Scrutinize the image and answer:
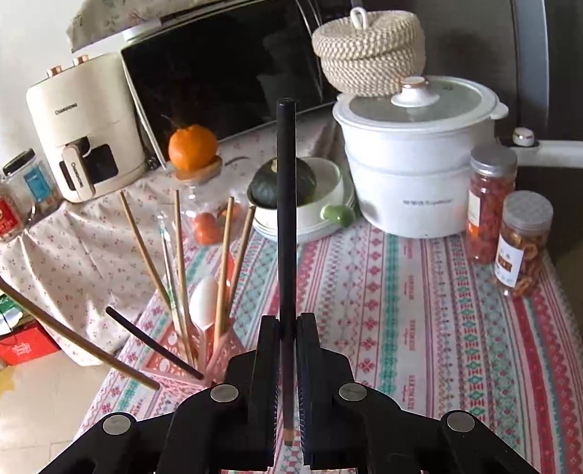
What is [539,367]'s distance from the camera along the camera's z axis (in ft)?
0.895

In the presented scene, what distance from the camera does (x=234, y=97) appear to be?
61.7cm

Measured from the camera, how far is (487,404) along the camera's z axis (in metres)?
0.270

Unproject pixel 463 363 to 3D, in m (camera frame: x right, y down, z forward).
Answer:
(0.183, 0.136, 0.316)

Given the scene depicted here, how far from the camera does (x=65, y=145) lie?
1.936 ft

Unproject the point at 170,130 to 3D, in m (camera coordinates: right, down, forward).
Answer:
(-0.231, -0.202, 0.607)

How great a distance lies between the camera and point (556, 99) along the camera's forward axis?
436 millimetres

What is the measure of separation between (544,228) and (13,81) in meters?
1.210

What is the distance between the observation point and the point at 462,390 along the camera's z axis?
0.957 ft

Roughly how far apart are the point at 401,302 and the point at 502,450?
0.366 m

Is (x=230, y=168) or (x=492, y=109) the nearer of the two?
(x=492, y=109)

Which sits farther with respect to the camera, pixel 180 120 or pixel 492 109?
pixel 180 120

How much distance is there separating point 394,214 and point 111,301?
67.0cm

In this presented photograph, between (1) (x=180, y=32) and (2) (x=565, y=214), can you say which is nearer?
(1) (x=180, y=32)

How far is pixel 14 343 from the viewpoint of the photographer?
0.801m

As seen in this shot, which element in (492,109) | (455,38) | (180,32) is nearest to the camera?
(492,109)

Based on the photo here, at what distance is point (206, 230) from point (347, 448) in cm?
54.8

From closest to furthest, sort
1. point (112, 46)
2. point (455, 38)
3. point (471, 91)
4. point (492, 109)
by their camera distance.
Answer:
point (492, 109), point (471, 91), point (455, 38), point (112, 46)

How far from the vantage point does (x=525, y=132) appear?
400 mm

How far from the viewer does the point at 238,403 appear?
7.4 cm

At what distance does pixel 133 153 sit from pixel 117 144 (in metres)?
0.047

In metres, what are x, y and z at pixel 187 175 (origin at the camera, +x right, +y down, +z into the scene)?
(-0.171, -0.100, 0.540)

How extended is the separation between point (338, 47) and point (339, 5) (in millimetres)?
251
